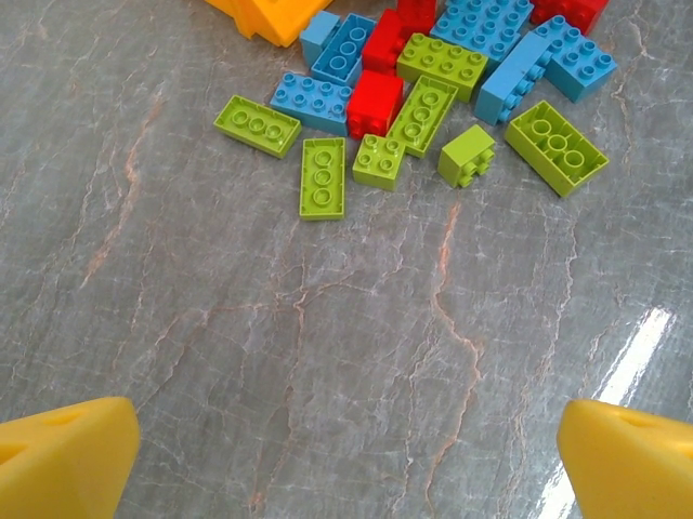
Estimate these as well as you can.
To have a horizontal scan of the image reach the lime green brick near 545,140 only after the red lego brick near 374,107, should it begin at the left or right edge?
Left
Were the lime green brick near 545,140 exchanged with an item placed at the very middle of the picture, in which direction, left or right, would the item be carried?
Right
